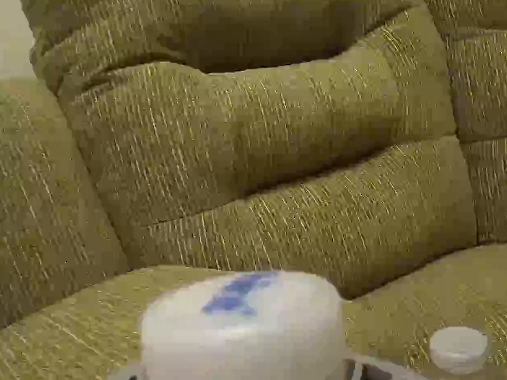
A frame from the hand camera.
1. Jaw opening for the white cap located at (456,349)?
0.026 meters
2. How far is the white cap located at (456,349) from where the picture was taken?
0.181 meters
